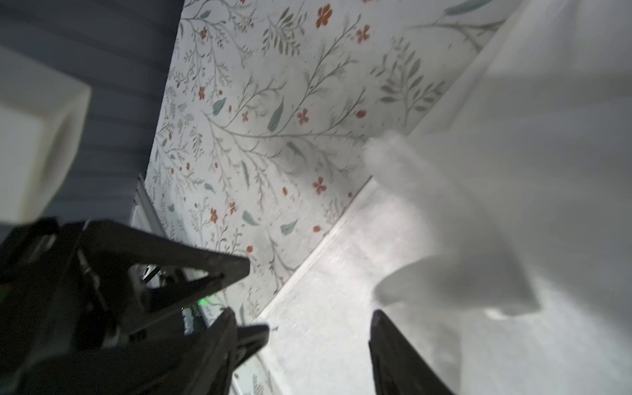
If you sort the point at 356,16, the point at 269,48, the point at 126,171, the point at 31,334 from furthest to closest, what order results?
the point at 126,171 → the point at 269,48 → the point at 356,16 → the point at 31,334

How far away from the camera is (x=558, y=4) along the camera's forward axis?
11.6 cm

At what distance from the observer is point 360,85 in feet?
0.579

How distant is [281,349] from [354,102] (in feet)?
0.762

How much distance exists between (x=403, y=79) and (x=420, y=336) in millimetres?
163

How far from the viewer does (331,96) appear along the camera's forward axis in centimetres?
19.2

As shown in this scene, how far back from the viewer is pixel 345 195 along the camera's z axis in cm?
18.8

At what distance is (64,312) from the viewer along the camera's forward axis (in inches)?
3.25

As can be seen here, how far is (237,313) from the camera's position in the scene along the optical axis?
0.282m

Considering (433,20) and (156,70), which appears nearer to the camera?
(433,20)

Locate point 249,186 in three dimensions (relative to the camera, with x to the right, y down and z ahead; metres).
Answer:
(-0.078, -0.012, 0.260)

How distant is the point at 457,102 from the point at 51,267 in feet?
0.697

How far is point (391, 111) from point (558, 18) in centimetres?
8.4

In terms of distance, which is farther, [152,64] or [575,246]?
[152,64]

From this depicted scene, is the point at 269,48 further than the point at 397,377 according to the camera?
Yes

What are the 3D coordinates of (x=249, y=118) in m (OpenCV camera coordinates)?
(-0.076, -0.084, 0.256)

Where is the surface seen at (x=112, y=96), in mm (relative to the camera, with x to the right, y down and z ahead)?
(-356, -166, 376)

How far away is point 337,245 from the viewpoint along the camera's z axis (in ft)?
0.639

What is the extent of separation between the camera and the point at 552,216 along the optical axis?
121 mm

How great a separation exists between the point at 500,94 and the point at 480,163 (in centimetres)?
3.6

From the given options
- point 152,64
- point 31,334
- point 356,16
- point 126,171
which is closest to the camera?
point 31,334

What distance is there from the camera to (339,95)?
188 mm

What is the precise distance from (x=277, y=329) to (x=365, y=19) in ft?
0.896
